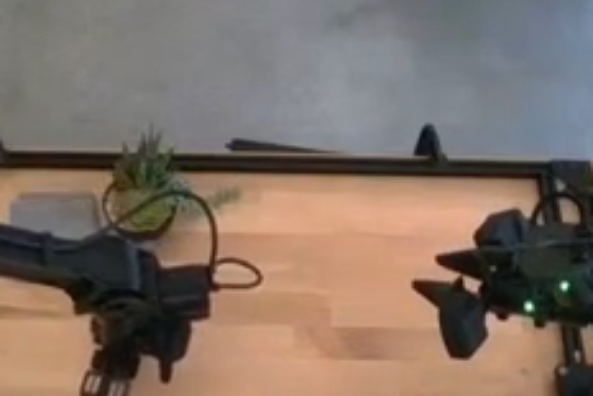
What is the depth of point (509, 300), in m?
0.817
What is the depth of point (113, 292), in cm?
81.8
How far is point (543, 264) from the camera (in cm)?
71.8
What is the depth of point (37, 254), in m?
0.773
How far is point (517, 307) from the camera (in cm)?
81.6
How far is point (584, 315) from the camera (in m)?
0.766
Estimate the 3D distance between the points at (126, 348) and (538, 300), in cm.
46.8
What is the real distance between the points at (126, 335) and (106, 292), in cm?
13.6
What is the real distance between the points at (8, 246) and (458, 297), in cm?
43.5
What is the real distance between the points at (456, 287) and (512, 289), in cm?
5.4
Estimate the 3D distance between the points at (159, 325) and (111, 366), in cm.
7.8
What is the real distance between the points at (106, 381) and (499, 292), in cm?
45.7
